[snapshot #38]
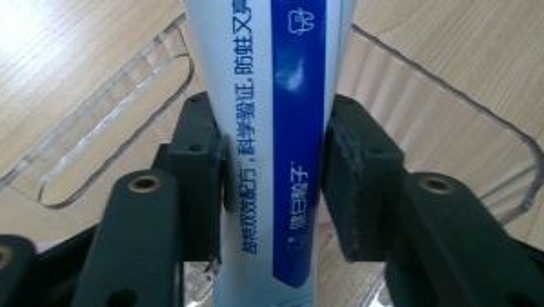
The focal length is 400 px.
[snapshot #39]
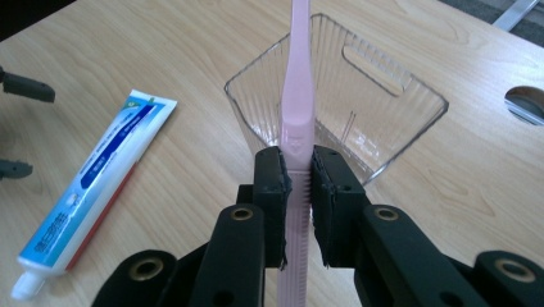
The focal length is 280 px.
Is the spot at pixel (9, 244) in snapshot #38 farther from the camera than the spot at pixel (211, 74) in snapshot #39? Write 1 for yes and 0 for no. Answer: 0
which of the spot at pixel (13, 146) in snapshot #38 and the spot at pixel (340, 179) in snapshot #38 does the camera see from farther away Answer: The spot at pixel (13, 146) in snapshot #38.
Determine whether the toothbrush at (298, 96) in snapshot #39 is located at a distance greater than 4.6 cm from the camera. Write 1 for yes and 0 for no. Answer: 1
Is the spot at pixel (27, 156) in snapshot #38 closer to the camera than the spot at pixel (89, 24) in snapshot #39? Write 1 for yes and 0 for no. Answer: 1
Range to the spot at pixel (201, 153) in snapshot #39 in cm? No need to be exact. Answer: 29 cm.
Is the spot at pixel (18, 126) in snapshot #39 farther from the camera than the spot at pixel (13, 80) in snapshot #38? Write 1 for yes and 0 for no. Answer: 1
